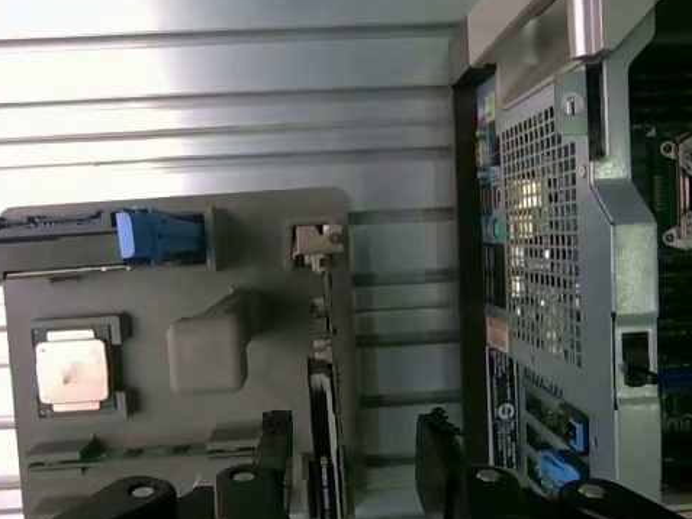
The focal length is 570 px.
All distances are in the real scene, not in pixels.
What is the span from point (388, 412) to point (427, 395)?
0.028 metres

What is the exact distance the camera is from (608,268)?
206 millimetres

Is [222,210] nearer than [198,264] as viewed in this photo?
No

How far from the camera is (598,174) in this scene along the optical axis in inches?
8.59

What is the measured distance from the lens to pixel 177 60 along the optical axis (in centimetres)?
35.7

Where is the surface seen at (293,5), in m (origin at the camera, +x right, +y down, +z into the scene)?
(-0.033, -0.162, 0.359)

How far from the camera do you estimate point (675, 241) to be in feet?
1.177

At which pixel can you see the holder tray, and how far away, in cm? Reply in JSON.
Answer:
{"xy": [231, 348], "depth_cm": 22.1}

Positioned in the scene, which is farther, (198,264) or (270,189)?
(270,189)

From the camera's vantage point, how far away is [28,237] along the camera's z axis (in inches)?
8.10

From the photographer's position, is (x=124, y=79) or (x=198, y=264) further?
(x=124, y=79)

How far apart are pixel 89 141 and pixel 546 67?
273 mm

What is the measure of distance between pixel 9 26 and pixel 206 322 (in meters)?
0.270

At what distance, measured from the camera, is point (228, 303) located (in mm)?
278

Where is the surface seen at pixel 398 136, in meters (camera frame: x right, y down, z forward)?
(0.033, -0.078, 0.366)

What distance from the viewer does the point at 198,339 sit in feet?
0.720

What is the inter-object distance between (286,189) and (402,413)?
16.4 cm

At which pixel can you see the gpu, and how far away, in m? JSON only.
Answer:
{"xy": [321, 442], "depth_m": 0.289}

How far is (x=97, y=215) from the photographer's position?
21.0 centimetres
